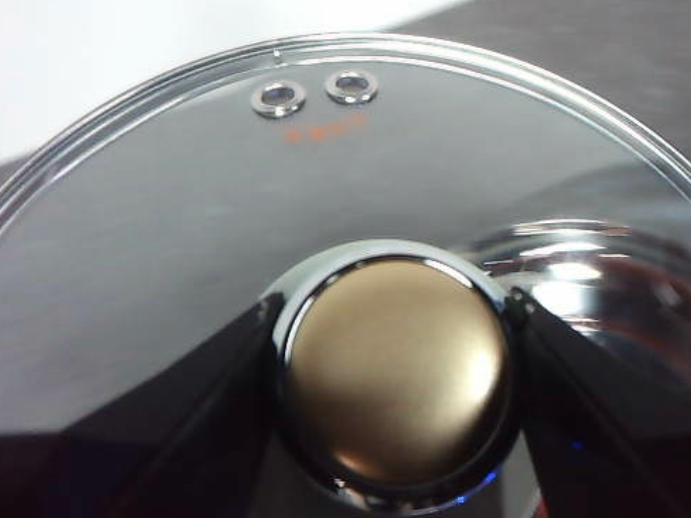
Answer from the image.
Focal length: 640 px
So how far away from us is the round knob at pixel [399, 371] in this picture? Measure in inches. 4.1 inches.
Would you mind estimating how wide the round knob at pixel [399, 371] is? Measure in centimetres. Close to 3.7 centimetres.
